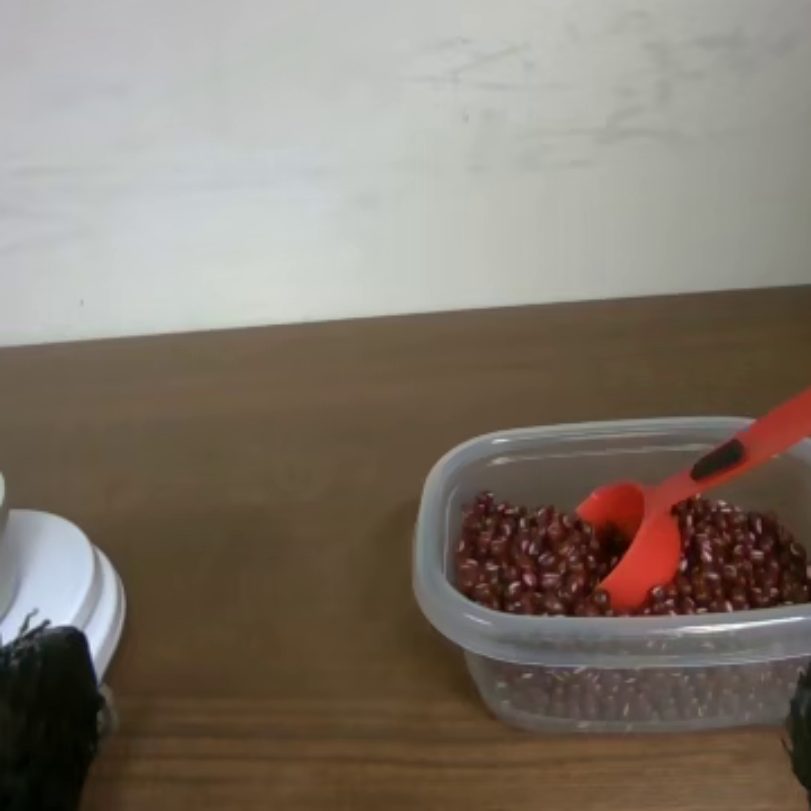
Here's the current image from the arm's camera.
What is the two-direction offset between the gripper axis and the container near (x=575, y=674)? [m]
0.039 m right and 0.109 m down.
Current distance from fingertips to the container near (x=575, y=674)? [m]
0.159 m.
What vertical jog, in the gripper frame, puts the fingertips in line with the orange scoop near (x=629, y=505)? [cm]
9.2 cm down.
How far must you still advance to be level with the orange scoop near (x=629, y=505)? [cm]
18.5 cm.
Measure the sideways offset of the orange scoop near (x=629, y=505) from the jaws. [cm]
7.0 cm right.
